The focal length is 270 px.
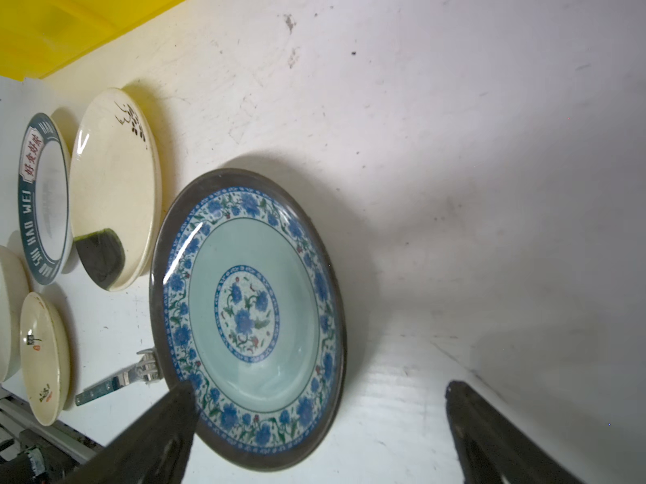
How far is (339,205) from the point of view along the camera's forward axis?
129 millimetres

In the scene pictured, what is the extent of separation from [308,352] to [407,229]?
0.247 ft

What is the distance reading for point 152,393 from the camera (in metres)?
0.226

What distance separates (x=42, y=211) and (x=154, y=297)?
289 mm

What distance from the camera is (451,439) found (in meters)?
0.108

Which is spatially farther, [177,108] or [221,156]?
[177,108]

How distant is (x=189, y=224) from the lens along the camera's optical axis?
174mm

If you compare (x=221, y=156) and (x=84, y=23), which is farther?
(x=84, y=23)

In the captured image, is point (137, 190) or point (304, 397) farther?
point (137, 190)

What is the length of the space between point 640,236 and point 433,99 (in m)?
0.076

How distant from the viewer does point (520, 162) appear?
0.094 meters

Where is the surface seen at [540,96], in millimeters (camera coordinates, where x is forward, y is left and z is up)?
(91, -72, 45)

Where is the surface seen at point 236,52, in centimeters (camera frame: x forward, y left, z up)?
(16.0, 5.2, 10.6)

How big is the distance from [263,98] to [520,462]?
16.9 centimetres

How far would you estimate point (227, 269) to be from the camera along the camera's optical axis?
0.167 m

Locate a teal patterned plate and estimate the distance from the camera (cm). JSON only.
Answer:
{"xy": [250, 309], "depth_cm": 15.9}

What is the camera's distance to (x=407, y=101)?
0.112 m

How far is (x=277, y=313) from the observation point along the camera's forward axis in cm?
14.8
